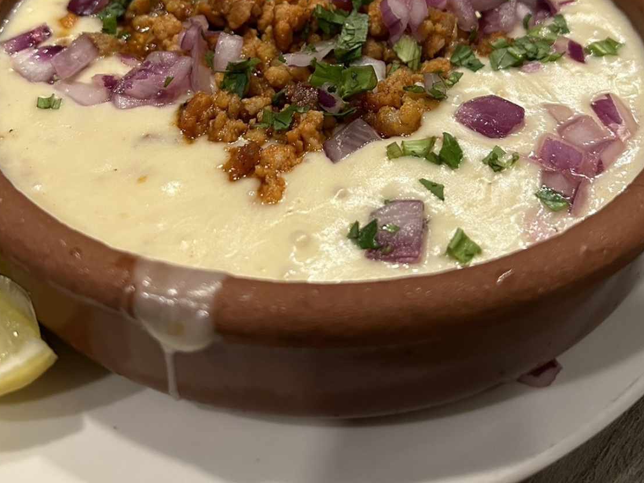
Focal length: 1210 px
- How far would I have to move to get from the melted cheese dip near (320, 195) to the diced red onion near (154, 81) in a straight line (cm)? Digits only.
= 5.0
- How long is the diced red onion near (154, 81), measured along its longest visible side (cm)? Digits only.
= 2.0
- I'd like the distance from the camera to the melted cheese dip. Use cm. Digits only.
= 24.5
